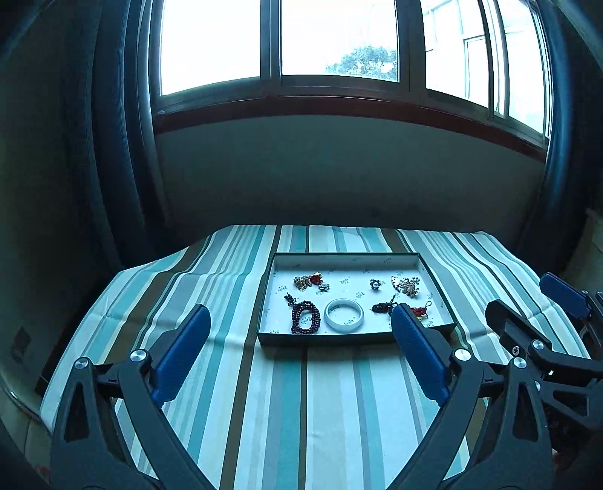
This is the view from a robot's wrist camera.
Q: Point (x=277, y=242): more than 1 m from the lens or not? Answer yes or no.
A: no
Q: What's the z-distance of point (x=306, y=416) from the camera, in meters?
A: about 0.240 m
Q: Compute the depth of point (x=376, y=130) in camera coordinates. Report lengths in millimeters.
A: about 740 mm
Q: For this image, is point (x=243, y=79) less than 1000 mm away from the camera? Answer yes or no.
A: yes
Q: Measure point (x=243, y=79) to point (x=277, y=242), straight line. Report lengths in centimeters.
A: about 66.2 cm
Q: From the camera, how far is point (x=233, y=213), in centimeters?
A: about 93.1 cm
